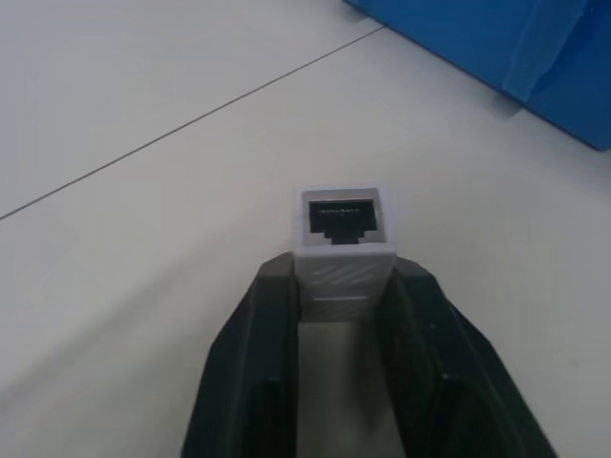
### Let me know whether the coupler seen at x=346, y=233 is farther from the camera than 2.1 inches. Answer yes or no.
Yes

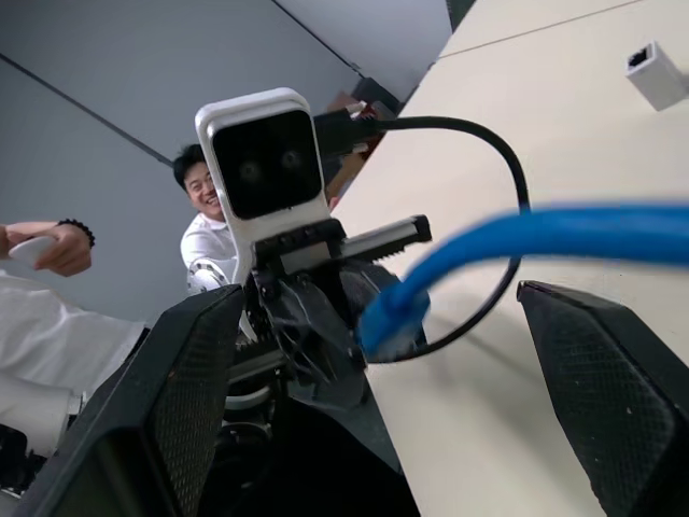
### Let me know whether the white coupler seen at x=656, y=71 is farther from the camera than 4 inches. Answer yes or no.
Yes

